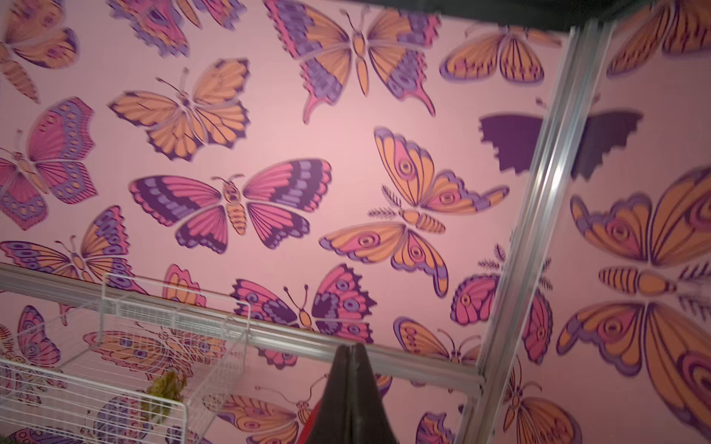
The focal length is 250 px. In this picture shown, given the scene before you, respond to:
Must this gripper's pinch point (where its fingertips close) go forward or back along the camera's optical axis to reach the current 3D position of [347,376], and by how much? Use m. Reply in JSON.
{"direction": "back", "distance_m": 0.019}

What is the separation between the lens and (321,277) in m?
0.457

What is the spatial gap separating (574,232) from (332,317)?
392mm

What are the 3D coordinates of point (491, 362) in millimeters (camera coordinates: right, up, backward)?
(241, -228, -421)

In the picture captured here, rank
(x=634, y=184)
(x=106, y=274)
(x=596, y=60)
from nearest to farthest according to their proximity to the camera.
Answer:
(x=634, y=184) < (x=596, y=60) < (x=106, y=274)

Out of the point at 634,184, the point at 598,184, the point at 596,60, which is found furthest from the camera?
the point at 596,60

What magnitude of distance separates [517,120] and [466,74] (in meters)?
0.105

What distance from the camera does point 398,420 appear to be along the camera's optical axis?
1.585 ft

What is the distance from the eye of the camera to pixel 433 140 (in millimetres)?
410

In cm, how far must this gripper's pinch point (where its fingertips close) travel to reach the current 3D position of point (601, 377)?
34.4

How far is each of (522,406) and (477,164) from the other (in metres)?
0.348

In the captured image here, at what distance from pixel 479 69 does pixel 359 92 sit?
0.189m

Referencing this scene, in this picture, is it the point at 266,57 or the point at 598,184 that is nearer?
the point at 598,184

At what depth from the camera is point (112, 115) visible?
446 mm

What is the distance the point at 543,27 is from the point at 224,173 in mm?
553

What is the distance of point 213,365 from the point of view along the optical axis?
489 millimetres

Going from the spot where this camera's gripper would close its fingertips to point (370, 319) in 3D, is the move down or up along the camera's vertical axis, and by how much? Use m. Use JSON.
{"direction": "down", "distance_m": 0.124}

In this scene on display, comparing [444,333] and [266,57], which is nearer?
[266,57]

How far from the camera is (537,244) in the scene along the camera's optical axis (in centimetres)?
38.3

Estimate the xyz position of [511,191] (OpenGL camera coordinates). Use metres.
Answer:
(0.264, 0.040, -0.405)

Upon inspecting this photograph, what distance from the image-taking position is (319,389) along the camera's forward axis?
483 millimetres

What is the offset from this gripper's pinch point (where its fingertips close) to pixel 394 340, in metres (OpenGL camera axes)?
(0.084, -0.161, -0.365)

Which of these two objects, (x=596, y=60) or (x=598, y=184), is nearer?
(x=598, y=184)

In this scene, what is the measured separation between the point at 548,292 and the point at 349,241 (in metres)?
0.306

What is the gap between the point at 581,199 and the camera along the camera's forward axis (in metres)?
0.337

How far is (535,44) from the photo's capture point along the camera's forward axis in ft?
1.240

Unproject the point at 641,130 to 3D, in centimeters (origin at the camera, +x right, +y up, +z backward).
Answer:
(33.0, 9.1, -28.0)
